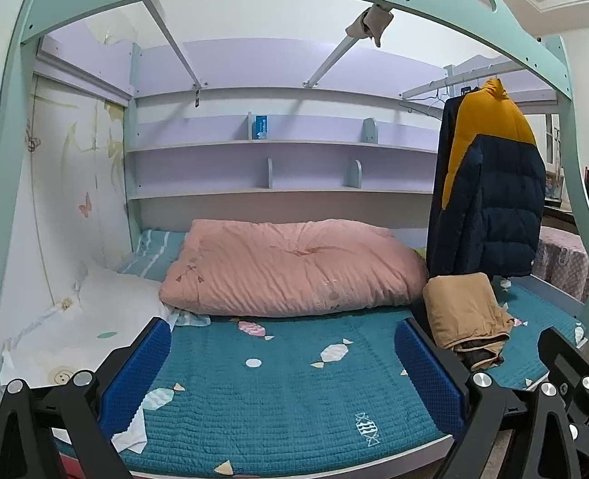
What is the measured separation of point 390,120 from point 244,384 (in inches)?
61.37

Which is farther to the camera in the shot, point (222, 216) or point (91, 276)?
point (222, 216)

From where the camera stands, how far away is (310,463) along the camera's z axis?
423 millimetres

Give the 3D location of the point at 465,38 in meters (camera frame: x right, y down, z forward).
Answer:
(1.310, -1.512, 1.388)

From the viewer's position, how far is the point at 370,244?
40.76 inches

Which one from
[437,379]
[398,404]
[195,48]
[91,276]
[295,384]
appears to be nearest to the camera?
[437,379]

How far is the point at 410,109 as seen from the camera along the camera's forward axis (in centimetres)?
150.4

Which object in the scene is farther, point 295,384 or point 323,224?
point 323,224

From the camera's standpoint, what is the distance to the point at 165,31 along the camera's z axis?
57.8 centimetres

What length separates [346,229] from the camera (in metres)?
1.148

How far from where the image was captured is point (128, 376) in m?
0.075

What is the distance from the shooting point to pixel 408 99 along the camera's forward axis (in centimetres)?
142.7

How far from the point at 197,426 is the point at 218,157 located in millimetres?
1212

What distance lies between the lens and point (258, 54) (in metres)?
1.252

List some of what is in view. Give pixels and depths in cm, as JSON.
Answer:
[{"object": "big puffy jacket", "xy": [489, 185], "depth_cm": 81.5}, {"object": "fat pink quilt", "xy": [296, 266], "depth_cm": 96.9}, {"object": "white pillow", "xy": [101, 317], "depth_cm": 69.2}, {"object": "blue bed cover", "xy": [283, 385], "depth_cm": 65.1}, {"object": "tan folded garment", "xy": [465, 312], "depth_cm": 66.5}]

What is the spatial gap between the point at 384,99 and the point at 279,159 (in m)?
0.757

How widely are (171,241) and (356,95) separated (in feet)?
4.295

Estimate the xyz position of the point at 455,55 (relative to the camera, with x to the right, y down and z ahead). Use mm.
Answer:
(1161, -1304, 1416)
